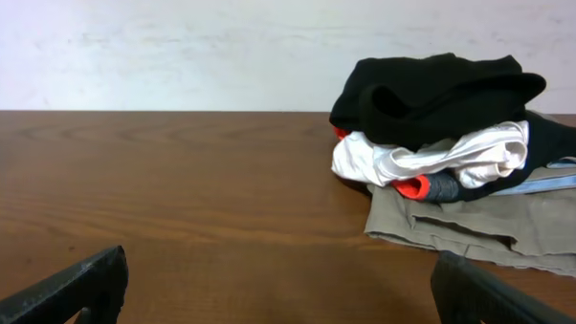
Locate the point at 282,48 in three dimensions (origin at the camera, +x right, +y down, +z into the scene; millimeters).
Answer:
(-10, -204, 554)

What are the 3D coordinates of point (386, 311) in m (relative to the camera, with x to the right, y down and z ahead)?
(0.081, 0.123, 0.257)

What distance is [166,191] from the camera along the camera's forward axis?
400mm

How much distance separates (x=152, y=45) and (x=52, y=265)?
417mm

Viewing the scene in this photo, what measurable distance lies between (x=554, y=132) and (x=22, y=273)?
22.22 inches

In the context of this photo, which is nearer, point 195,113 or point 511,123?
point 511,123

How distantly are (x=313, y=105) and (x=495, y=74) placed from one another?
0.34m

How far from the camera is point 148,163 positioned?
45.8 centimetres

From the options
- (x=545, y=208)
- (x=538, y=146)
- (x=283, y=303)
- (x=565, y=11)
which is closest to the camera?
(x=283, y=303)

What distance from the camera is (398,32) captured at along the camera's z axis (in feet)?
1.73

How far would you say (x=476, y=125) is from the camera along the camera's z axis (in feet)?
0.99

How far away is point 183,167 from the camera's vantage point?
44.9cm

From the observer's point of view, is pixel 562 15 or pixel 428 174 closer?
pixel 428 174

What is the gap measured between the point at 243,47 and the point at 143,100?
0.798 feet

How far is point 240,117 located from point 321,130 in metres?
0.16

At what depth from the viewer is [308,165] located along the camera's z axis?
1.465ft

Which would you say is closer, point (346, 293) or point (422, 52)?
point (346, 293)

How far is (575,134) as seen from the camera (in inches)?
13.76

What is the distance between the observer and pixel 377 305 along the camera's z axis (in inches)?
10.32

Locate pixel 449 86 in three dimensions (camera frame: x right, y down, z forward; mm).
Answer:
(161, -76, 313)

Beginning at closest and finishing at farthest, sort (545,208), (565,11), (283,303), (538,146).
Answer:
(283,303)
(545,208)
(538,146)
(565,11)

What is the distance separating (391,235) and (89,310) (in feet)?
0.93

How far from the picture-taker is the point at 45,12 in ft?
1.80
